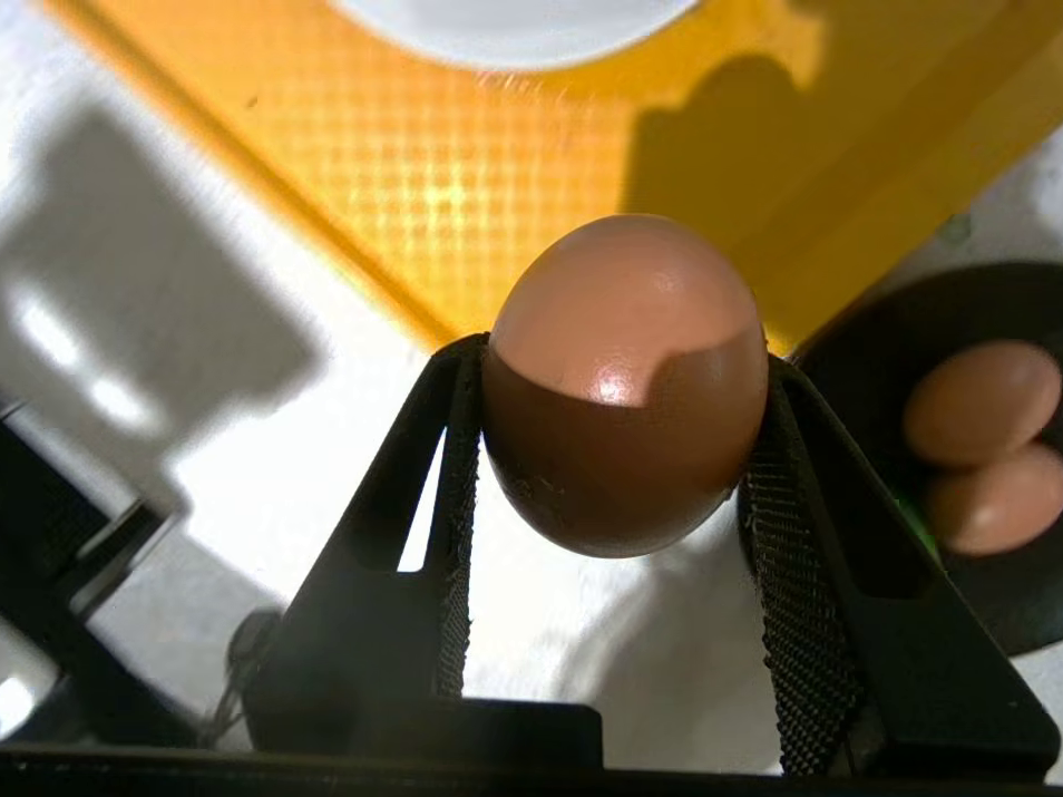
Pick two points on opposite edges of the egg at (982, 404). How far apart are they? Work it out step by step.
Actual span ≈ 4.2 cm
Opposite edges: (957, 354), (1006, 452)
Span in the image = √((1006 - 957)² + (452 - 354)²) = 110 px
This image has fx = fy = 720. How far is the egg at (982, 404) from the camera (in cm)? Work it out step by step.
Distance = focal length · actual span / span in the image = 720 · 4.2 / 110 = 27.5 cm
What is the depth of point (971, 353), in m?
0.275
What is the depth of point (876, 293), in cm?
28.0
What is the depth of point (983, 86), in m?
0.236
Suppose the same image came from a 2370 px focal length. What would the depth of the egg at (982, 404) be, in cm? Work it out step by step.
Distance = focal length · actual span / span in the image = 2370 · 4.2 / 110 = 90.5 cm
